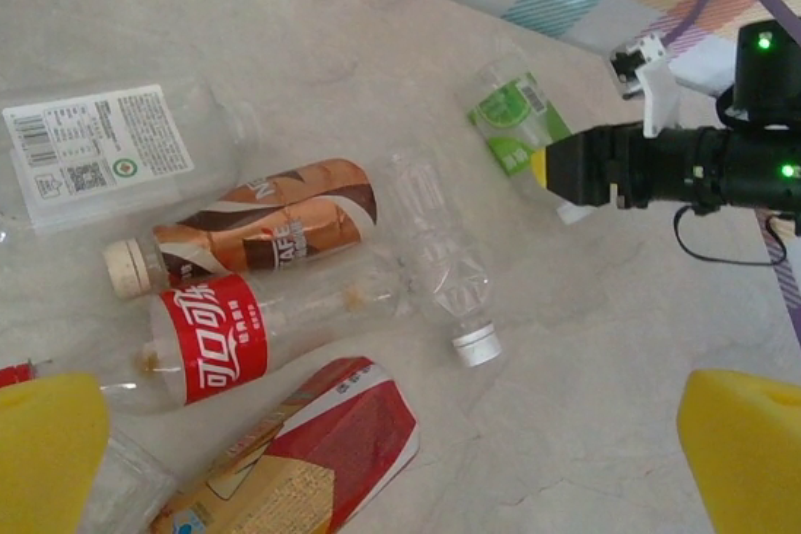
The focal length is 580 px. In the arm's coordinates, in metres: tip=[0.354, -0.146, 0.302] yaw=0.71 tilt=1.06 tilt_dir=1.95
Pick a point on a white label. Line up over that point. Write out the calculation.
White label: pixel (95, 143)
Where the gripper would land: (141, 474)
Gap right in the picture: about -0.059 m
Gap up in the picture: about 0.163 m
Picture right, in the arm's axes = (cos(yaw), sin(yaw)) = (cos(0.71), sin(0.71)) = (0.758, 0.652)
Picture up, in the arm's axes = (-sin(yaw), cos(yaw)) = (-0.652, 0.758)
Move = gap right * picture right + gap up * picture up = -0.059 * (0.758, 0.652) + 0.163 * (-0.652, 0.758) = (-0.151, 0.085) m
Target = tip + move = (0.354, -0.146) + (-0.151, 0.085) = (0.203, -0.061) m
Length of the move = sqrt((-0.151)^2 + 0.085^2) = 0.173 m
Lined up to begin with (within 0.02 m)? 0.173 >= 0.02, so no
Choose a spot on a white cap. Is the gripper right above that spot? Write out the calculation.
White cap: pixel (477, 347)
Where the gripper would land: (141, 474)
Gap right in the picture: about 0.202 m
Gap up in the picture: about 0.081 m
Picture right, in the arm's axes = (cos(yaw), sin(yaw)) = (cos(0.71), sin(0.71)) = (0.758, 0.652)
Picture up, in the arm's axes = (-sin(yaw), cos(yaw)) = (-0.652, 0.758)
Move = gap right * picture right + gap up * picture up = 0.202 * (0.758, 0.652) + 0.081 * (-0.652, 0.758) = (0.100, 0.193) m
Target = tip + move = (0.354, -0.146) + (0.100, 0.193) = (0.454, 0.047) m
Length of the move = sqrt(0.100^2 + 0.193^2) = 0.217 m
Lined up (within 0.02 m)? 0.217 >= 0.02, so no
